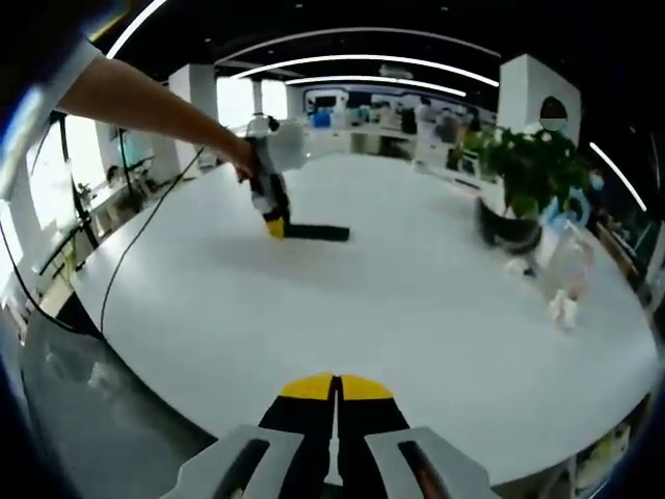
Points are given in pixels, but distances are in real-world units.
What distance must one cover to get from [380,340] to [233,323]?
0.595ft

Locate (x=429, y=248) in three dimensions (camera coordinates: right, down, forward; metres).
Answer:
(0.175, -0.037, 0.377)

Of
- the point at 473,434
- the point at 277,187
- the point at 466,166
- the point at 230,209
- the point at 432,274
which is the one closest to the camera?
the point at 473,434

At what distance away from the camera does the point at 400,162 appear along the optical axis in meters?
0.914

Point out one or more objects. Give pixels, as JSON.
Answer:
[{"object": "black cord", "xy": [126, 250]}, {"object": "potted plant", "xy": [530, 166]}]

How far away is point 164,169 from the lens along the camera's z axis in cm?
334.9

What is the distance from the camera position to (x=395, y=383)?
19.7 cm

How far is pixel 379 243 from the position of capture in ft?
1.263

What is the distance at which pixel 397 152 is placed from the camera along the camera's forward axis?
175.00 inches

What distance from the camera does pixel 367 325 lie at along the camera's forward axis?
0.833ft

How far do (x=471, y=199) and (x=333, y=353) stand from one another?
2.237 feet

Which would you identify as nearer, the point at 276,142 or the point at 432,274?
the point at 276,142

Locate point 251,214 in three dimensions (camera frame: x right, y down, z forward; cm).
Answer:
(-19.3, -12.8, 48.0)

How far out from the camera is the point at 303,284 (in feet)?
1.008

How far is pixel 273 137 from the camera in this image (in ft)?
0.844

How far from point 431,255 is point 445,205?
0.272 meters

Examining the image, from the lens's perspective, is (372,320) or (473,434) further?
(372,320)

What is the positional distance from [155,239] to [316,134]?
2641 mm
